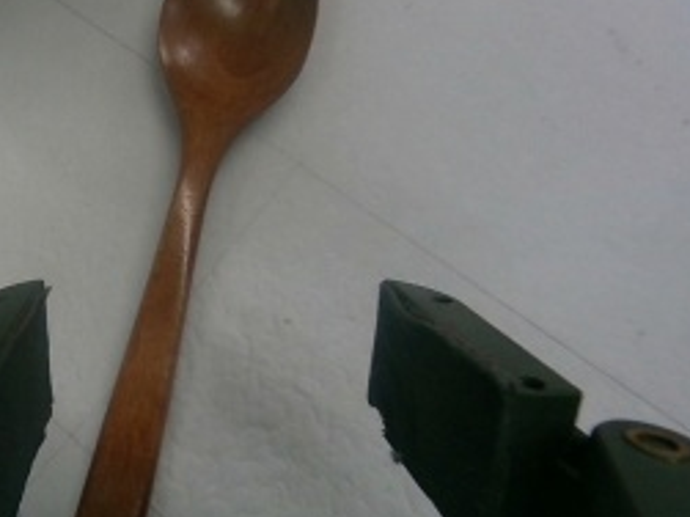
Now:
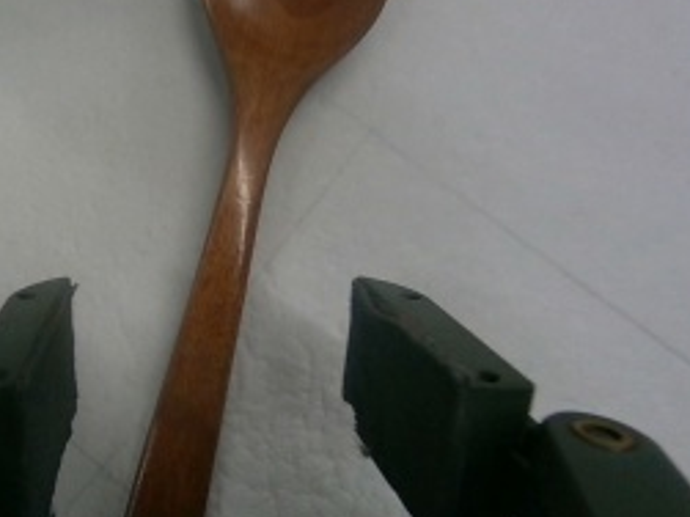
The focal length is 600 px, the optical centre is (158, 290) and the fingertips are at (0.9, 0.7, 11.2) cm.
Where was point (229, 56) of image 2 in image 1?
[180, 105]
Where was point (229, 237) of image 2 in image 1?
[176, 241]
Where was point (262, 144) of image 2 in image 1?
[204, 169]
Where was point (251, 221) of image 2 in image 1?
[194, 228]
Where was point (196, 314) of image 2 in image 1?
[149, 303]
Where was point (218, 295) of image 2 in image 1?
[167, 287]
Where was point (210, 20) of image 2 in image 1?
[167, 79]
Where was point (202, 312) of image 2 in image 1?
[154, 301]
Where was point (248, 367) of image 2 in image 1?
[197, 352]
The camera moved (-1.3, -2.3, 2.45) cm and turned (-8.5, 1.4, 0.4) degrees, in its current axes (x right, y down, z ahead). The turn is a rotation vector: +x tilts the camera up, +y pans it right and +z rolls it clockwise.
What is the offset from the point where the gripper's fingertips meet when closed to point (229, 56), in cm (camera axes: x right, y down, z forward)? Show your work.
Same point in image 1: (180, 105)
Lens distortion: small
Without the rotation = (180, 105) rotated by (8.5, -1.4, -0.4) degrees = (164, 2)
Shift in x = 164 - 229 = -65 px
Pixels from centre = 164 - 158 = 6 px
Depth = (focal length * move right - pixels from centre * move ahead) / shift = (600 * (-1.3) - 6 * 2.45) / (-65) = (-780 - 14.7) / (-65) = -794.7 / (-65) = 12.2 cm
Right of the camera = (x - centre x) * depth / focal length = (229 - 158) * 12.2 / 600 = 1.4 cm
Down from the camera = (y - centre y) * depth / focal length = (56 - 290) * 12.2 / 600 = -4.8 cm
From the fingertips = (right, down, depth) - fingertips = (1.4, -4.8, 12.2) - (0.9, 0.7, 11.2) = (0.5, -5.5, 1.0) cm
Between the fingers? no
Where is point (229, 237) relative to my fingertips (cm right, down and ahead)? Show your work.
Same point in image 1: (176, 241)
Lens distortion: small
Without the rotation = (176, 241) rotated by (8.5, -1.4, -0.4) degrees = (161, 150)
Shift in y = 150 - 237 = -87 px
Pixels from centre = 150 - 290 = -140 px
Depth = (focal length * move down - pixels from centre * move ahead) / shift = (600 * (-2.3) - (-140) * 2.45) / (-87) = (-1380 - (-343)) / (-87) = -1037 / (-87) = 11.9 cm
Right of the camera = (x - centre x) * depth / focal length = (229 - 158) * 11.9 / 600 = 1.4 cm
Down from the camera = (y - centre y) * depth / focal length = (237 - 290) * 11.9 / 600 = -1.1 cm
From the fingertips = (right, down, depth) - fingertips = (1.4, -1.1, 11.9) - (0.9, 0.7, 11.2) = (0.5, -1.8, 0.7) cm
Between the fingers? maybe
